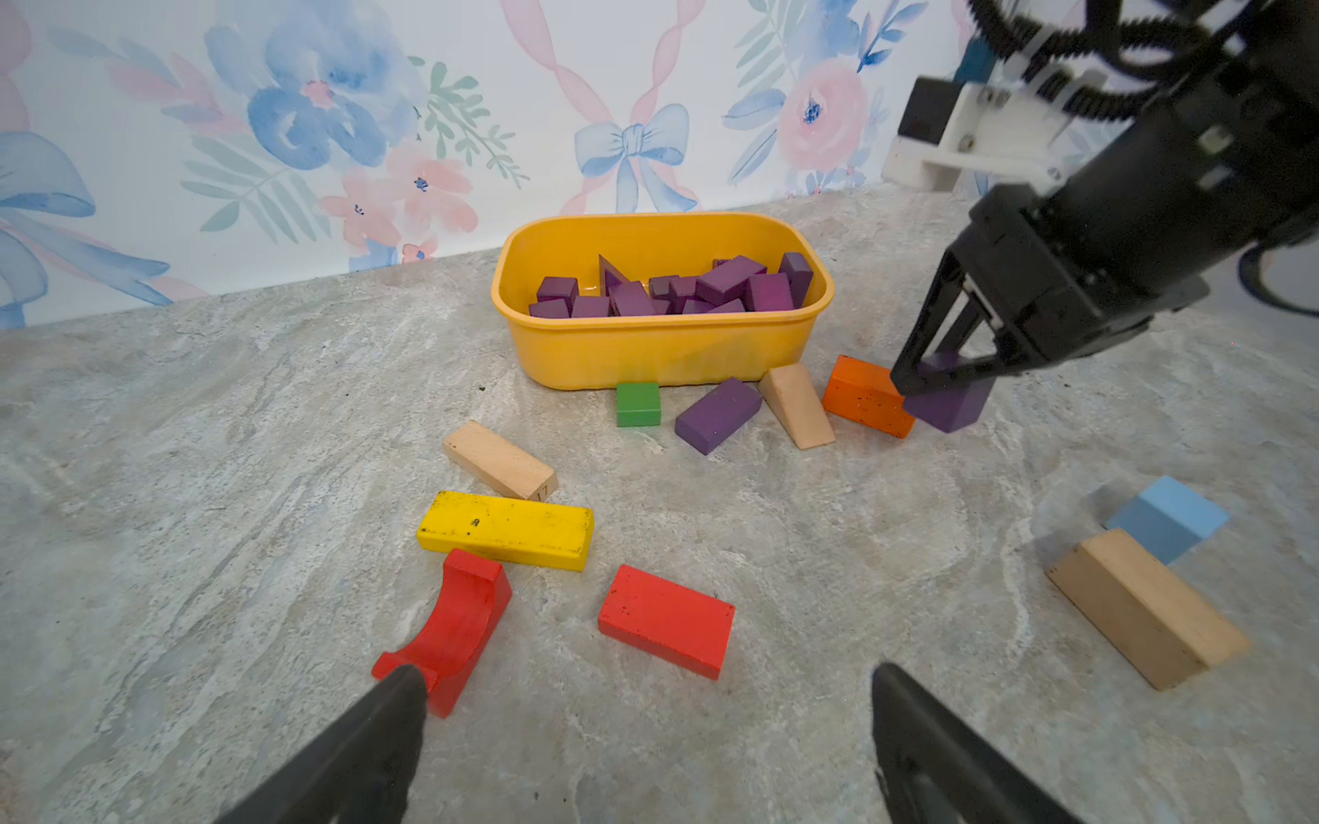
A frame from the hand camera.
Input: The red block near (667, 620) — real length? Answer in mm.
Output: 59 millimeters
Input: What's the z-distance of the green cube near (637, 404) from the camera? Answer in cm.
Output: 31.8 centimeters
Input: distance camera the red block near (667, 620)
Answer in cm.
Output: 21.6 centimeters
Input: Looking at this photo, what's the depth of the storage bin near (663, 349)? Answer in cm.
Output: 31.6 centimeters
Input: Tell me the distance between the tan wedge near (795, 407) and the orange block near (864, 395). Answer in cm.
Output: 4.6 centimeters
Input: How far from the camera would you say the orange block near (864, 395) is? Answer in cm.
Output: 31.2 centimeters
